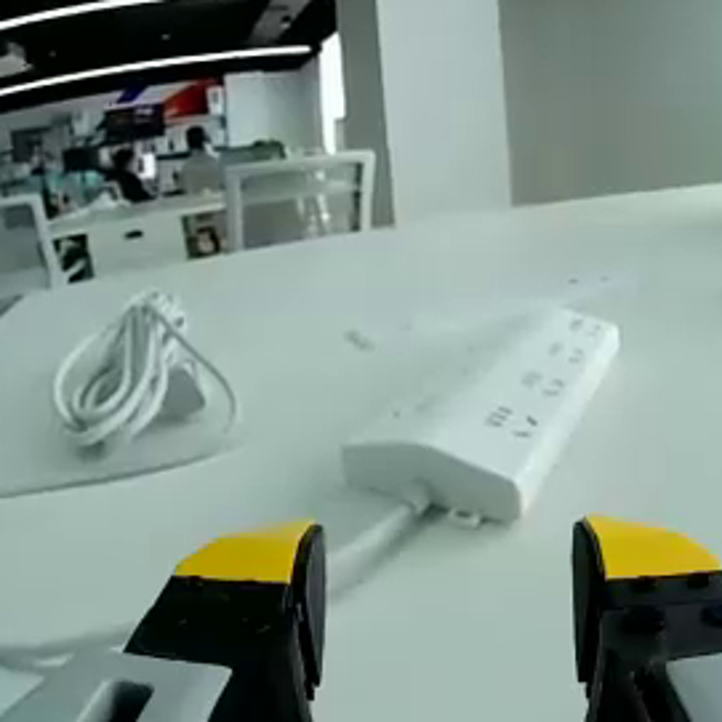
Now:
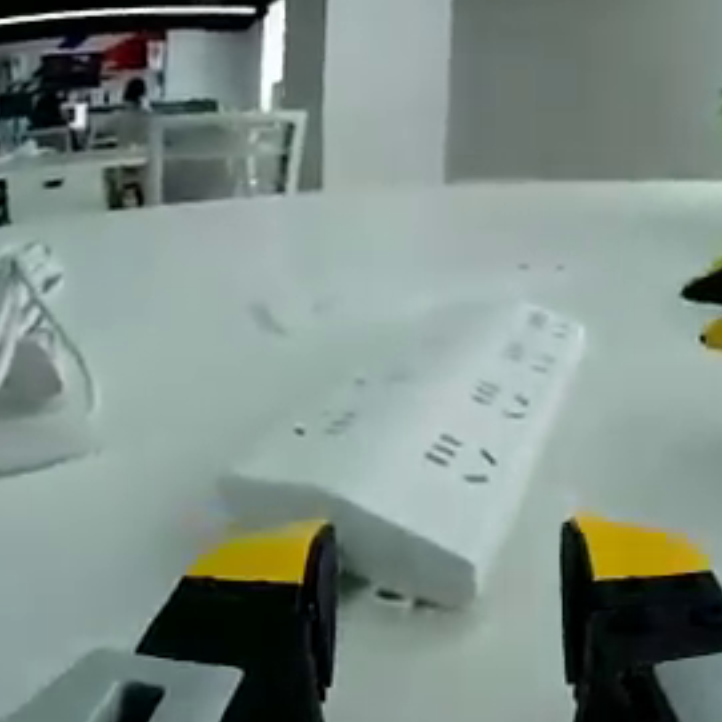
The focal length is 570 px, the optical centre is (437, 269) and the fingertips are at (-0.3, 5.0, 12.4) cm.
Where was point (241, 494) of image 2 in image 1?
[356, 458]
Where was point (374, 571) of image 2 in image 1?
[453, 498]
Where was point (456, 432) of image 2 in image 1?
[509, 405]
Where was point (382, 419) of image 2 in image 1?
[455, 399]
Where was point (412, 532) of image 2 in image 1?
[481, 468]
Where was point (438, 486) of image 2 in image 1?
[494, 439]
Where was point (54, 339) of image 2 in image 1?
[197, 366]
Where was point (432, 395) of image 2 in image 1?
[493, 381]
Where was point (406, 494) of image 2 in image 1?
[473, 445]
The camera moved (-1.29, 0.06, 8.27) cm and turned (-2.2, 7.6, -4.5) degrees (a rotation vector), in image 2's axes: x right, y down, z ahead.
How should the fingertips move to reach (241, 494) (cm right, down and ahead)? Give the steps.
In image 1: (356, 458)
Lens distortion: too large to triangulate
Depth ≈ 16.4 cm
Right of the camera ≈ -6.3 cm
Down from the camera ≈ 7.1 cm
Offset = (right, down, depth) - fingertips = (-6.3, 7.1, 16.4) - (-0.3, 5.0, 12.4) = (-6.0, 2.1, 4.0) cm
Between the fingers? no
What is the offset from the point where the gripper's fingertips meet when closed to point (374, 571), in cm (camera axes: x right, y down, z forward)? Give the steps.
In image 1: (453, 498)
Lens distortion: too large to triangulate
Depth ≈ 15.1 cm
Right of the camera ≈ -1.9 cm
Down from the camera ≈ 8.9 cm
Offset = (right, down, depth) - fingertips = (-1.9, 8.9, 15.1) - (-0.3, 5.0, 12.4) = (-1.6, 3.9, 2.7) cm
Between the fingers? no
